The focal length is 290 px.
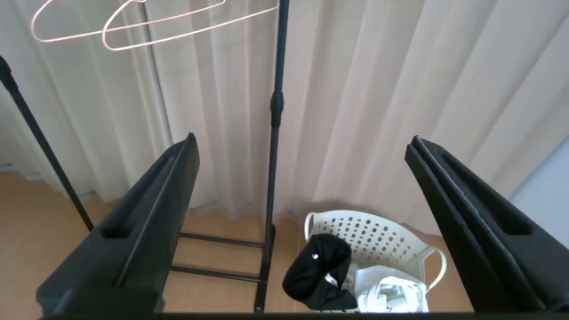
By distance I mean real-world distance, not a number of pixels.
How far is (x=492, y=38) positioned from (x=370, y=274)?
31.78 inches

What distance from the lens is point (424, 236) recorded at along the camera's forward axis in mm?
1463

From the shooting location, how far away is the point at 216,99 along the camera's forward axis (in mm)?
1016

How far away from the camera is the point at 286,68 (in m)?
0.919

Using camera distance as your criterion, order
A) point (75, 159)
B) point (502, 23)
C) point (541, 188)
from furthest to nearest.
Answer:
1. point (75, 159)
2. point (541, 188)
3. point (502, 23)

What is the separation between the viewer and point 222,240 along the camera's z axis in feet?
4.402

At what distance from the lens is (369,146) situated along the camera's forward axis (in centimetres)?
109.8

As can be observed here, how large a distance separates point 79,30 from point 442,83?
1.144 metres

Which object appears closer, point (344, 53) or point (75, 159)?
point (344, 53)

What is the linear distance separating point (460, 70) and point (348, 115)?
361 mm

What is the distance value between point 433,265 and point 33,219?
184.7cm

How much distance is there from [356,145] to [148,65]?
0.784 meters

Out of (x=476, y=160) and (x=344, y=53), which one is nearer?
(x=344, y=53)

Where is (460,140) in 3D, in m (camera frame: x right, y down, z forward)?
(0.645, -0.067, 1.051)

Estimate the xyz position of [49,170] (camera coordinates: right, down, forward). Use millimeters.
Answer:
(-1159, 54, 1416)

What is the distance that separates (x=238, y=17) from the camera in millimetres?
856

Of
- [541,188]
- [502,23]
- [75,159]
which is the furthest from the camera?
[75,159]

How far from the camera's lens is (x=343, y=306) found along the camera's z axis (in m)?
0.836

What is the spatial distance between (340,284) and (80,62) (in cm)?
112.0

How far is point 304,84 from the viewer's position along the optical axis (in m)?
1.003

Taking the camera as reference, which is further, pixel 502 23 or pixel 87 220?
pixel 87 220

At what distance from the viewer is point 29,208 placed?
1393 mm

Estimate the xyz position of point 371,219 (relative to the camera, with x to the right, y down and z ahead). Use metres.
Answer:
(0.343, 0.234, 1.137)
